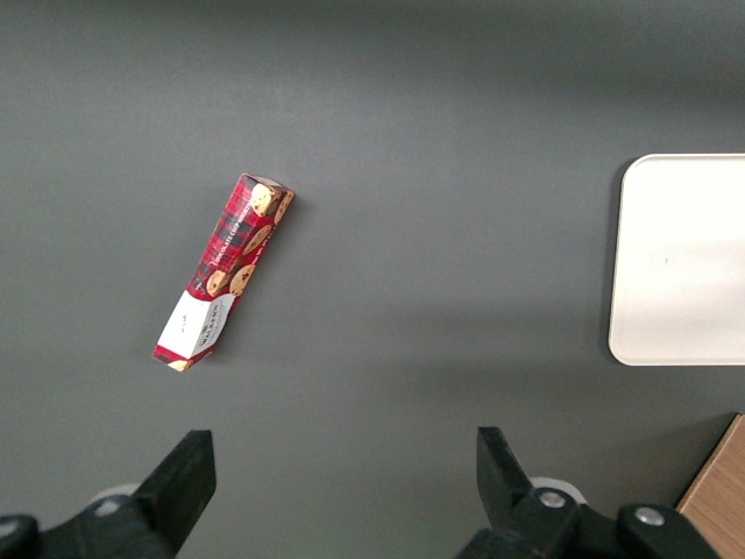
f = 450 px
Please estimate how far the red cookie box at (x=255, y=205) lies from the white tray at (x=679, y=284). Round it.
Somewhere around 0.51 m.
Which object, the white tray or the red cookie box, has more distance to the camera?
The farther one is the white tray.
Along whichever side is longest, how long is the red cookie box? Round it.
close to 0.22 m
